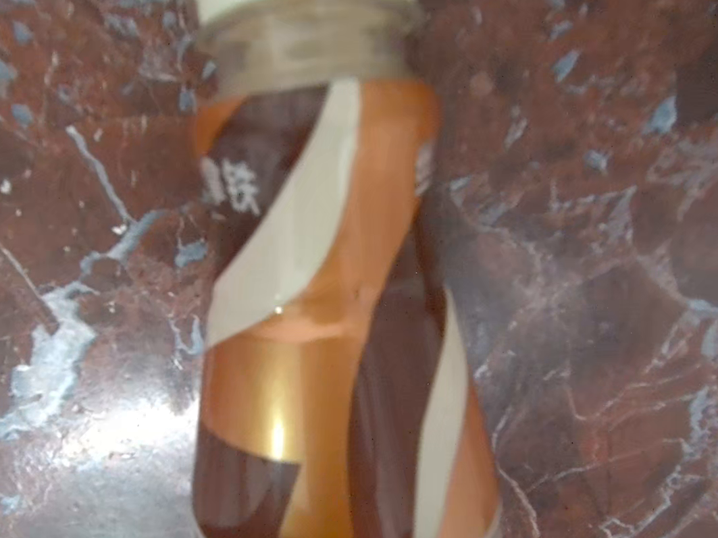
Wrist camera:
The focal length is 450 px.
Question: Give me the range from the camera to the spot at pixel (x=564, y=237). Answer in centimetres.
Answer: 10.9cm.

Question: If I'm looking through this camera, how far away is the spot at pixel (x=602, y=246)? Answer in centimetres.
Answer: 11.1cm.

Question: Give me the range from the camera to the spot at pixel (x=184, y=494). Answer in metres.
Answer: 0.117m.

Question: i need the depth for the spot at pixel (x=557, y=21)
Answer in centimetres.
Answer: 9.5cm.

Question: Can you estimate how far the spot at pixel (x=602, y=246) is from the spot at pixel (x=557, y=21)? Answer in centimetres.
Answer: 4.5cm.

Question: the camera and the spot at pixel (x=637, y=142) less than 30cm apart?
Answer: Yes.

